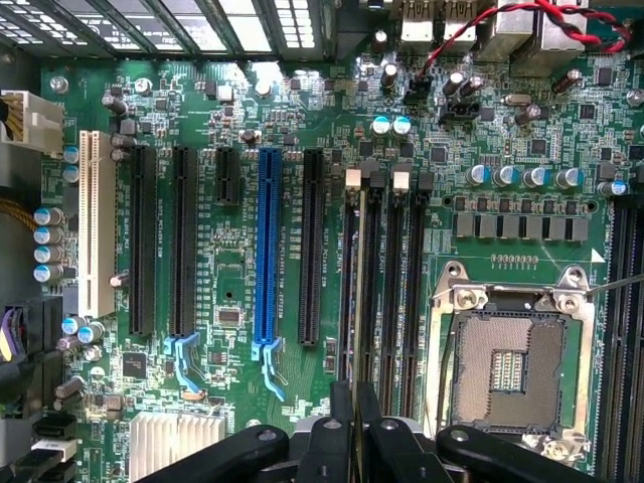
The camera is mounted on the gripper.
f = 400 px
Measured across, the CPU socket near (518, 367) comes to 0.05 m.
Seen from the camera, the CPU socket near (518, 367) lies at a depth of 0.19 m.
